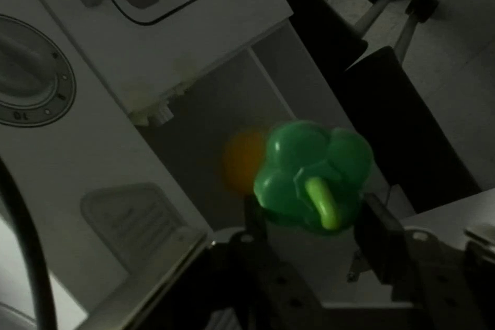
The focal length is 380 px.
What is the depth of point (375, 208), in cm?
14.7
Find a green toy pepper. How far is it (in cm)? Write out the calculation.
Location: (312, 174)
Edges: (263, 162), (360, 190)
Span in pixels = √((360 - 263)² + (190 - 162)²) = 101 px
Actual span ≈ 4.0 cm
Depth = focal length × actual span / span in pixels = 380 × 4.0 / 101 = 15.0 cm
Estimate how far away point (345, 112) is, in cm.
48.8
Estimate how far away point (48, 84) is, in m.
0.178
